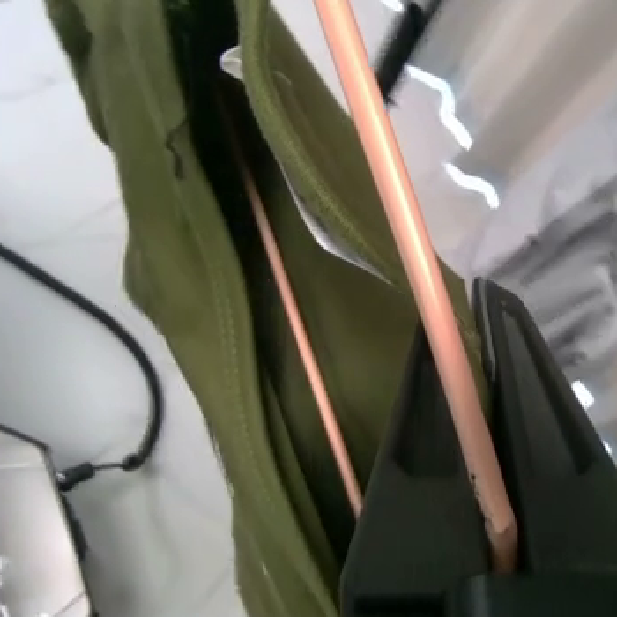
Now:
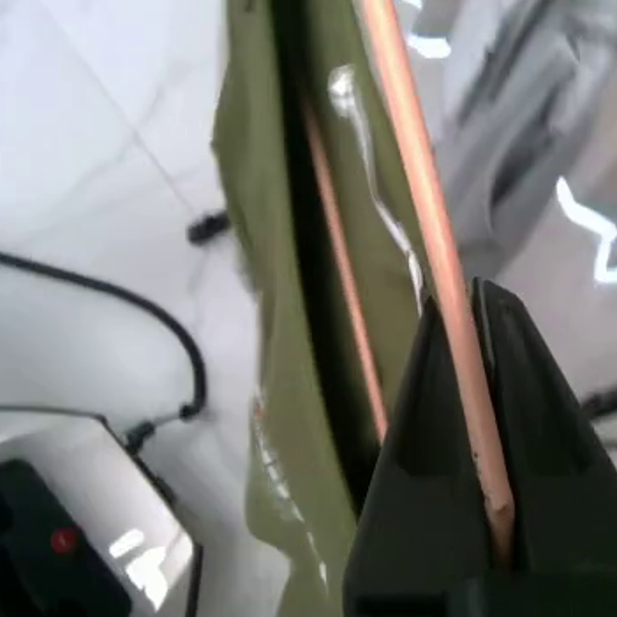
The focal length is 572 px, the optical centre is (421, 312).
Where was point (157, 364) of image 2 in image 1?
[118, 401]
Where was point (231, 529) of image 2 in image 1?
[133, 604]
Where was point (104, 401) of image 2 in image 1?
[53, 429]
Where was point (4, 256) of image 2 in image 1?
[8, 252]
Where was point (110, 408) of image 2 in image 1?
[56, 438]
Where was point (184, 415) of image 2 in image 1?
[127, 464]
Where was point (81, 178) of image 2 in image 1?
[110, 202]
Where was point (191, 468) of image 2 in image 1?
[111, 519]
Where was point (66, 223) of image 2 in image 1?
[79, 238]
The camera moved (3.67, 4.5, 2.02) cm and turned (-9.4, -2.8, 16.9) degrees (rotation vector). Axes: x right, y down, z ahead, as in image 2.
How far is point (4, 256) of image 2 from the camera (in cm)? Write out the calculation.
Match in image 1: (8, 252)
Lens distortion: too large to triangulate
Depth ≈ 109.7 cm
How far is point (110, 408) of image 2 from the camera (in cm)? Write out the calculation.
Match in image 1: (56, 438)
Lens distortion: too large to triangulate
Depth ≈ 105.4 cm
